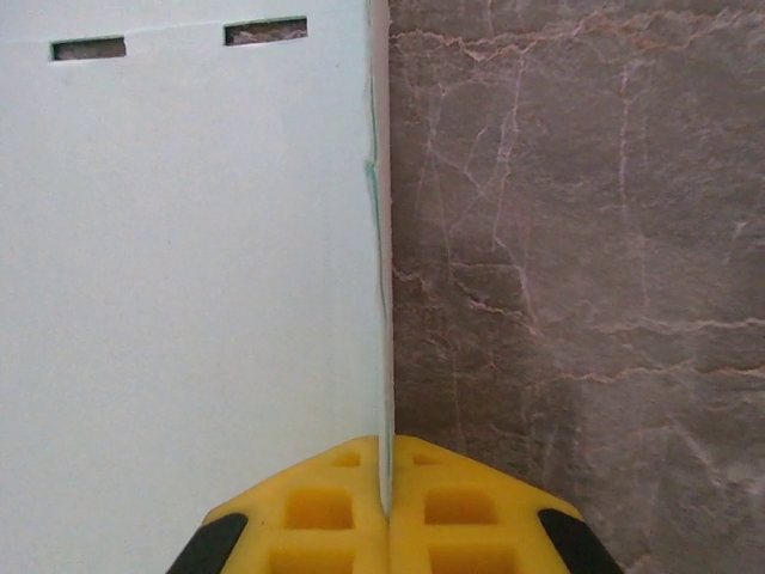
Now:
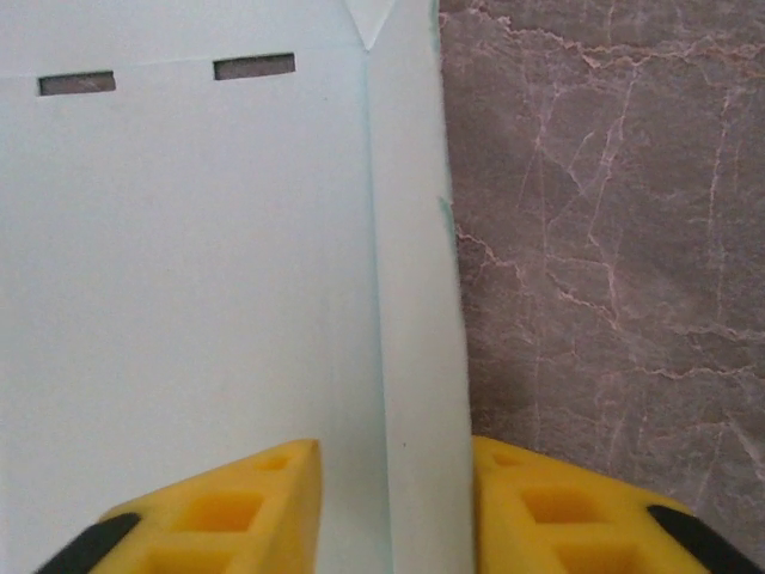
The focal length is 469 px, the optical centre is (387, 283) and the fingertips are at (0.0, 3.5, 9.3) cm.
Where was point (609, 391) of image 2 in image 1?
[535, 403]
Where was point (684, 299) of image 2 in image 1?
[605, 295]
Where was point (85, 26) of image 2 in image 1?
out of view
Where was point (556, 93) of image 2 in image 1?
[442, 93]
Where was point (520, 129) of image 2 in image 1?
[409, 135]
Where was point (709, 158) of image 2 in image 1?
[614, 139]
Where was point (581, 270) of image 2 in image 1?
[490, 275]
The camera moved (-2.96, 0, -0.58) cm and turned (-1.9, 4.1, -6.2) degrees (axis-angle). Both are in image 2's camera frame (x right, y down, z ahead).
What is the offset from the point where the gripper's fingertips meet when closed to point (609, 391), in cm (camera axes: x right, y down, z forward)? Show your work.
In image 1: (535, 403)
Lens distortion: small
Without the rotation = (535, 403) rotated by (1.9, -4.1, 6.2) degrees = (485, 398)
Shift in x = 485 - 609 = -124 px
Pixels from centre = 485 - 387 = 98 px
Depth = (focal length * move right - pixels from centre * move ahead) / shift = (469 * (-2.96) - 98 * (-0.58)) / (-124) = (-1388.24 - (-56.84)) / (-124) = -1331.4 / (-124) = 10.7 cm
Right of the camera = (x - centre x) * depth / focal length = (609 - 387) * 10.7 / 469 = 5.1 cm
Down from the camera = (y - centre y) * depth / focal length = (391 - 283) * 10.7 / 469 = 2.5 cm
From the fingertips = (right, down, depth) - fingertips = (5.1, 2.5, 10.7) - (0.0, 3.5, 9.3) = (5.1, -1.0, 1.4) cm
Between the fingers? no
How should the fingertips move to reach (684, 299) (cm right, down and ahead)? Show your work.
In image 1: (605, 295)
Lens distortion: small
Without the rotation = (605, 295) rotated by (1.9, -4.1, 6.2) degrees = (564, 300)
Shift in x = 564 - 684 = -120 px
Pixels from centre = 564 - 387 = 177 px
Depth = (focal length * move right - pixels from centre * move ahead) / shift = (469 * (-2.96) - 177 * (-0.58)) / (-120) = (-1388.24 - (-102.66)) / (-120) = -1285.58 / (-120) = 10.7 cm
Right of the camera = (x - centre x) * depth / focal length = (684 - 387) * 10.7 / 469 = 6.8 cm
Down from the camera = (y - centre y) * depth / focal length = (299 - 283) * 10.7 / 469 = 0.4 cm
From the fingertips = (right, down, depth) - fingertips = (6.8, 0.4, 10.7) - (0.0, 3.5, 9.3) = (6.8, -3.1, 1.4) cm
Between the fingers? no
